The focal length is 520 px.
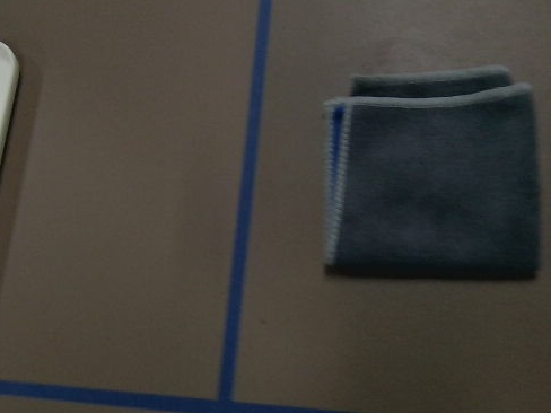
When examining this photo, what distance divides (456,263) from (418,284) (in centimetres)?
2.6

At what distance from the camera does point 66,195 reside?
391 mm

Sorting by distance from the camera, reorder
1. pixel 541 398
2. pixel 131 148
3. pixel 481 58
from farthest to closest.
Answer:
pixel 131 148, pixel 481 58, pixel 541 398

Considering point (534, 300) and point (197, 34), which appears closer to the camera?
point (534, 300)

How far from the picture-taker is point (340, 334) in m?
0.325

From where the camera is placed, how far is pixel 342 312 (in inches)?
12.94

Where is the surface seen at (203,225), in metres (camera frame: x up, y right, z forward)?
(-0.013, -0.050, 0.363)

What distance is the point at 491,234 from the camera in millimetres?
317

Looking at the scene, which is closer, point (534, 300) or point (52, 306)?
point (534, 300)

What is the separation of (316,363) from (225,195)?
13.0 cm

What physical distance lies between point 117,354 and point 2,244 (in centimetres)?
13.3

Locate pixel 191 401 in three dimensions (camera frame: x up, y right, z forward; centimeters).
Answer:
(-12.5, -5.4, 32.9)

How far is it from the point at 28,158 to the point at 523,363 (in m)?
0.378

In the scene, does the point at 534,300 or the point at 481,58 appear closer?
the point at 534,300

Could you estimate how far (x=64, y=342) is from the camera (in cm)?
35.6

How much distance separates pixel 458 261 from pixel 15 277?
0.311 meters

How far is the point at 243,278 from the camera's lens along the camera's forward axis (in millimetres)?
347

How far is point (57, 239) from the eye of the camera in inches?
15.00

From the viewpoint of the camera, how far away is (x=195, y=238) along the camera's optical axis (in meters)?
0.361

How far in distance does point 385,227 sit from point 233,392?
14.1 cm

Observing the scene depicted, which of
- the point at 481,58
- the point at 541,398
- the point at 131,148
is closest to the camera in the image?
the point at 541,398

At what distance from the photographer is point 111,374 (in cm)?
34.3

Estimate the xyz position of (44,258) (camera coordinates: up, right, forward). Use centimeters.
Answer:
(-3.9, -17.2, 37.8)
